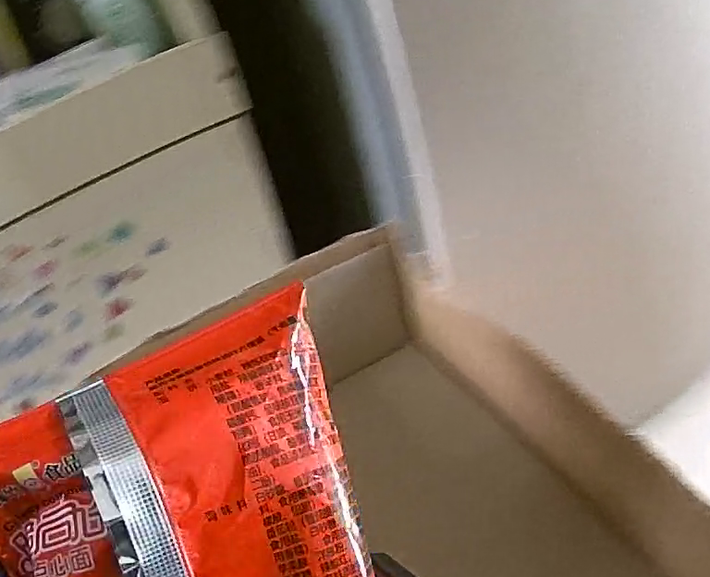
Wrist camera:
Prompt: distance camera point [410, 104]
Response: Seen from the camera, point [410, 104] lies at a depth of 15.4 inches.

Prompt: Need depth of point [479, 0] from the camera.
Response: Relative to the camera, point [479, 0] sits at a depth of 14.9 inches.

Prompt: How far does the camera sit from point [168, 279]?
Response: Point [168, 279] lies at roughly 18.3 inches from the camera.

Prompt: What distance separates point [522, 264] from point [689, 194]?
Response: From point [522, 264] to point [689, 194] it is 8.1 inches.

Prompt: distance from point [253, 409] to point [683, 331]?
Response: As the crow flies, point [253, 409] to point [683, 331] is 25.6 inches.

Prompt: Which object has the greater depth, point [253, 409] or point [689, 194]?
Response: Of point [253, 409] and point [689, 194], the one with the larger depth is point [689, 194].

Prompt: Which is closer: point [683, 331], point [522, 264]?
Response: Of point [683, 331] and point [522, 264], the shallower in depth is point [522, 264].

